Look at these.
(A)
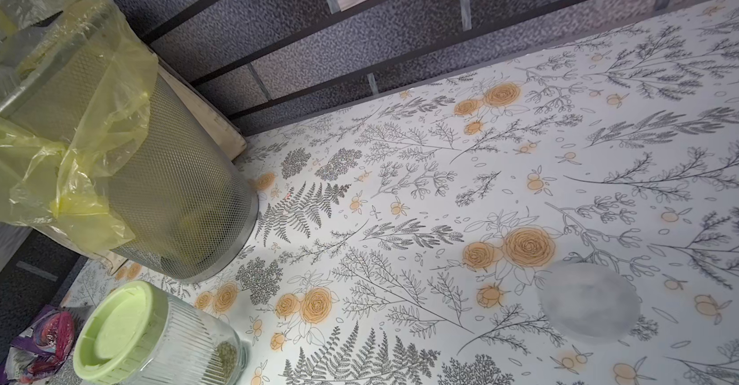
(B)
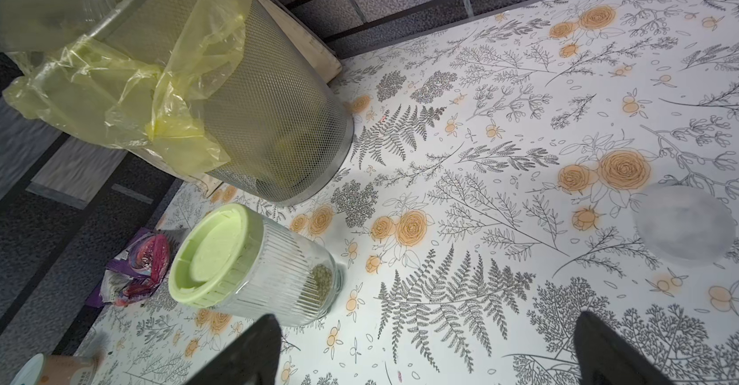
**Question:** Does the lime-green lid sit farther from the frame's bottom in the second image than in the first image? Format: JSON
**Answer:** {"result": "yes"}

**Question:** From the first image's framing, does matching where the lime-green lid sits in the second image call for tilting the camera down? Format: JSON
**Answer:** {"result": "yes"}

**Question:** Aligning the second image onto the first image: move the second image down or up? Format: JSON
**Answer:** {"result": "down"}

